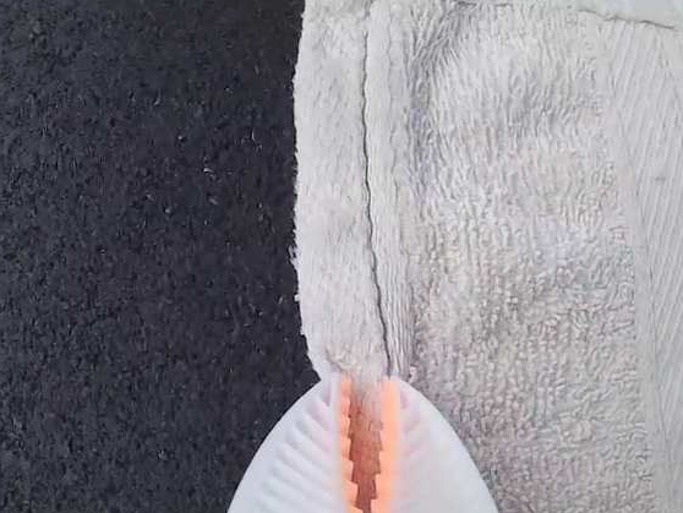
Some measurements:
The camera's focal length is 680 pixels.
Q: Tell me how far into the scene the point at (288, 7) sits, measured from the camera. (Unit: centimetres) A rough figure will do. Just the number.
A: 13
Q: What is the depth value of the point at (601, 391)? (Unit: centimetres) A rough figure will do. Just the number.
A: 12
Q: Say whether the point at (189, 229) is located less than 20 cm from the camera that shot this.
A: Yes
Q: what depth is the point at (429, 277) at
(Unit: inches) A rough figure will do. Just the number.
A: 5
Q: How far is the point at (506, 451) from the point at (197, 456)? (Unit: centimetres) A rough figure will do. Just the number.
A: 5
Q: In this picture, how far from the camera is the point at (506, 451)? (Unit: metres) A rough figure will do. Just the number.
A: 0.12
